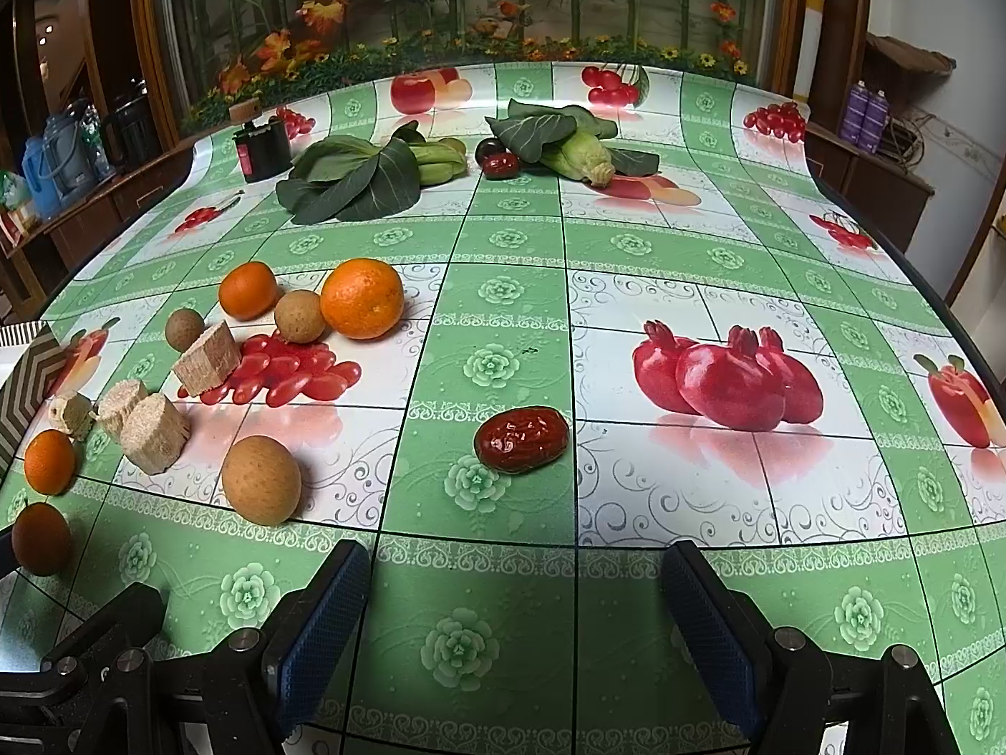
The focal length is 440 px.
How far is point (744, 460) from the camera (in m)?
0.139
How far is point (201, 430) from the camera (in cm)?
15.0
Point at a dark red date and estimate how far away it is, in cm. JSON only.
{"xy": [519, 440], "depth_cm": 12.8}
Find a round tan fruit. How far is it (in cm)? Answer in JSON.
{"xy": [260, 475], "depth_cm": 11.2}
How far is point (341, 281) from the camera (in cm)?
15.5
